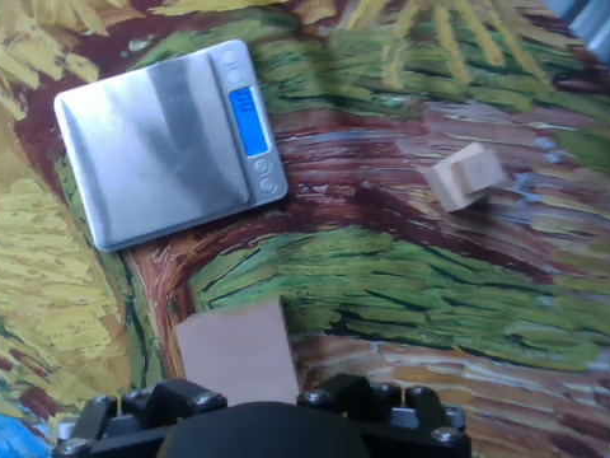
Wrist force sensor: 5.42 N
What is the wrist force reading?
The wrist force reading is 5.42 N.
How far off is the point at (298, 37) from whoever took this picture? In centimeters, please.
Approx. 36.9 centimeters.
Give the depth of the scale at pixel (160, 150) relative to the camera. In centimeters, please.
Approx. 35.4 centimeters.
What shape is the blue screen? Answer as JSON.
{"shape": "rectangle"}
Could you estimate how far the point at (339, 291) is from the camera? In centimeters, please.
Approx. 36.6 centimeters.
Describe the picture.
A silver digital scale, a small pale wooden piece and a flat pinkish-tan block lie on a surface with a colourful painted pattern, with a black gripper at the bottom edge.
